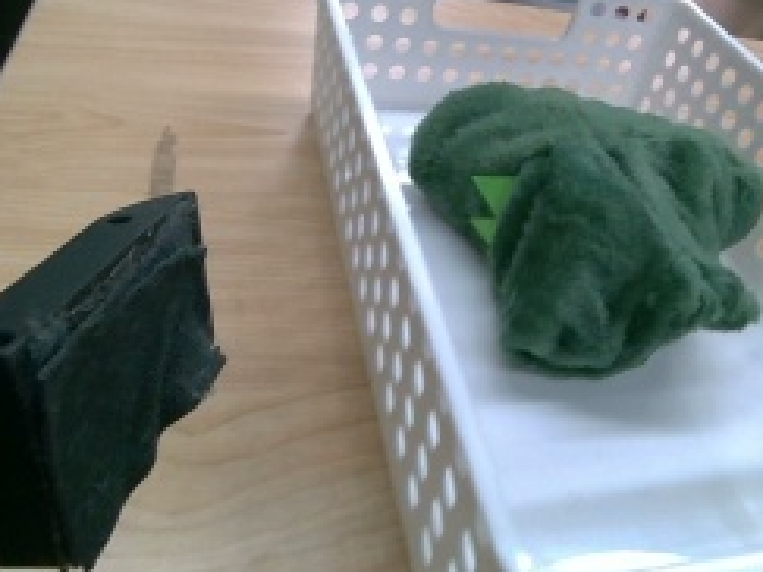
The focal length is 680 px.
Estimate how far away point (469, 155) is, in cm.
27.7
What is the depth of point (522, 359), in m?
0.26
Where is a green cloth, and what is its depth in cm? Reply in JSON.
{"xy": [604, 196], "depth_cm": 23.8}
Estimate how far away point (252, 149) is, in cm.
31.7
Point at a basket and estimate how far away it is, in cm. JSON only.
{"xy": [711, 466], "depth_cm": 24.2}
